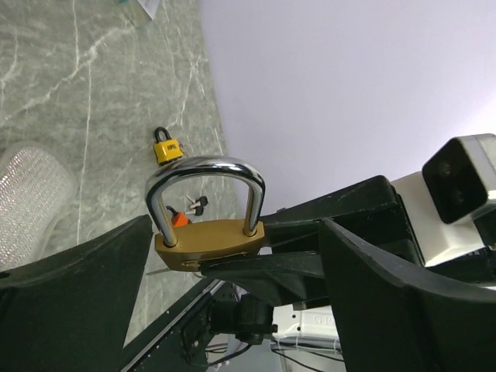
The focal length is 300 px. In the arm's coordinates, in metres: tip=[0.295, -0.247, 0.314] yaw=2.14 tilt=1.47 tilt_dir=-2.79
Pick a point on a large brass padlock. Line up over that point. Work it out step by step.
Large brass padlock: at (183, 247)
Going straight down, the gripper lands at: (234, 223)
Offset right in the image ≈ -0.004 m
Offset up in the image ≈ -0.010 m
Image right, in the arm's axes = (cos(yaw), sin(yaw)) = (cos(2.14), sin(2.14)) = (-0.539, 0.842)
Image up, in the arm's axes = (-sin(yaw), cos(yaw)) = (-0.842, -0.539)
Move = offset right · image right + offset up · image up = -0.004 · (-0.539, 0.842) + (-0.010) · (-0.842, -0.539) = (0.011, 0.002) m
Goal = tip + move = (0.295, -0.247) + (0.011, 0.002) = (0.306, -0.245) m
Distance to move = √(0.011² + 0.002²) = 0.011 m
Lined up before moving (within 0.02 m)? 0.011 < 0.02, so yes
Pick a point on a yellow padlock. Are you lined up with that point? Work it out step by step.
Yellow padlock: at (167, 150)
Going straight down, the gripper lands at: (234, 223)
Offset right in the image ≈ 0.225 m, after correcting for the viewing angle (in raw pixels, the point is left of the landing spot)
Offset up in the image ≈ 0.244 m
Image right, in the arm's axes = (cos(yaw), sin(yaw)) = (cos(2.14), sin(2.14)) = (-0.539, 0.842)
Image up, in the arm's axes = (-sin(yaw), cos(yaw)) = (-0.842, -0.539)
Move = offset right · image right + offset up · image up = 0.225 · (-0.539, 0.842) + 0.244 · (-0.842, -0.539) = (-0.327, 0.058) m
Goal = tip + move = (0.295, -0.247) + (-0.327, 0.058) = (-0.032, -0.189) m
Distance to move = √((-0.327)² + 0.058²) = 0.332 m
Lined up (within 0.02 m)? 0.332 ≥ 0.02, so no
